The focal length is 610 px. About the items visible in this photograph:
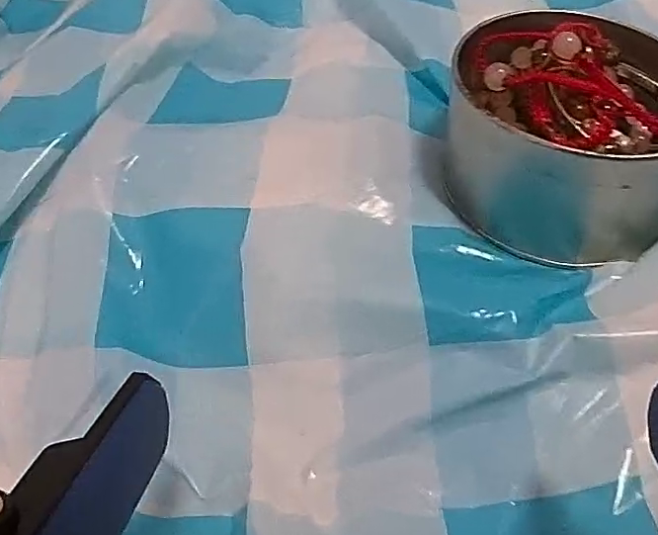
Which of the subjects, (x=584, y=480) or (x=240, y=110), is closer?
(x=584, y=480)

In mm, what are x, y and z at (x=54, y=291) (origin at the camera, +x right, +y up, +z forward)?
(-100, -10, 207)

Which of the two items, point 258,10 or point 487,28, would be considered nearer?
point 487,28

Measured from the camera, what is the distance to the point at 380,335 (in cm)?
18.1

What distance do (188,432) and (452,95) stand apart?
13.9cm

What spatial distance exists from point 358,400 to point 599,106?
4.79 inches

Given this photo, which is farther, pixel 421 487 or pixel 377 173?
pixel 377 173

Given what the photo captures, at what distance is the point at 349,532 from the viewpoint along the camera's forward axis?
0.495 ft

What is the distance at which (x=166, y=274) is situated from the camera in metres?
0.206

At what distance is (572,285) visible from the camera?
0.597 ft

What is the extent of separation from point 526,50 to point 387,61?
0.300 ft

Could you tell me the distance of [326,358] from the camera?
7.25 inches

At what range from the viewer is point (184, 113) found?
10.03 inches

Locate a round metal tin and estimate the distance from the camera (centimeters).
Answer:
(568, 201), 17.7 centimeters

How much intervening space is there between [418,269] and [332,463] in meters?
0.066

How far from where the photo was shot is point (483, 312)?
178 mm

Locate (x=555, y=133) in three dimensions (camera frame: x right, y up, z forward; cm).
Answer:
(7.3, 4.3, 18.5)

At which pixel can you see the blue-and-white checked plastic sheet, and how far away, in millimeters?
[173, 260], 207 millimeters

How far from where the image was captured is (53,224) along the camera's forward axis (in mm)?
222
